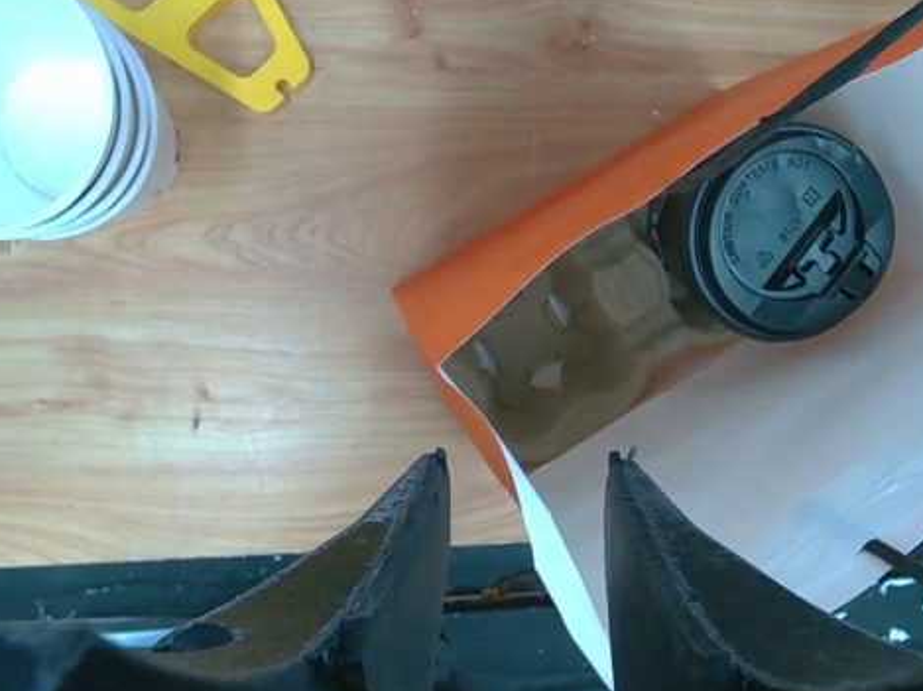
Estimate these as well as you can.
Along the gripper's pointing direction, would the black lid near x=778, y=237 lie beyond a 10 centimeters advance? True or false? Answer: True.
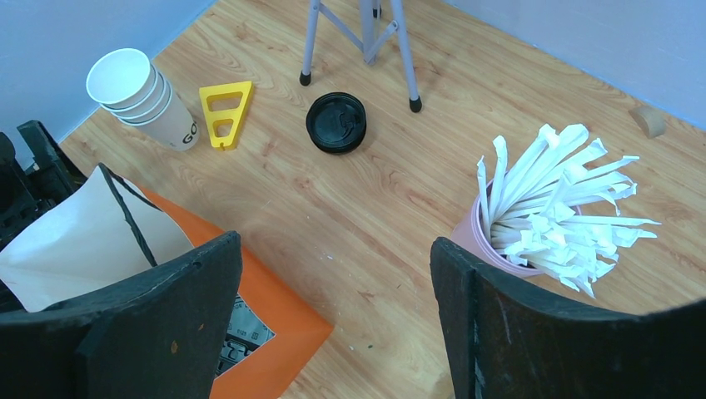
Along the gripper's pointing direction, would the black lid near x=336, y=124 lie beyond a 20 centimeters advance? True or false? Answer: True.
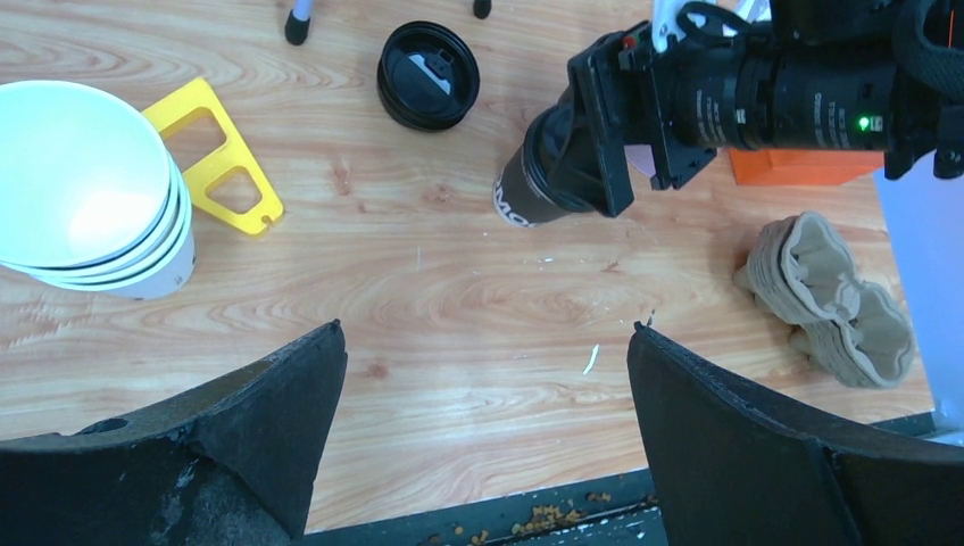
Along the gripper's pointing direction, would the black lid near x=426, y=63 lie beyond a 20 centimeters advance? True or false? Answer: True.
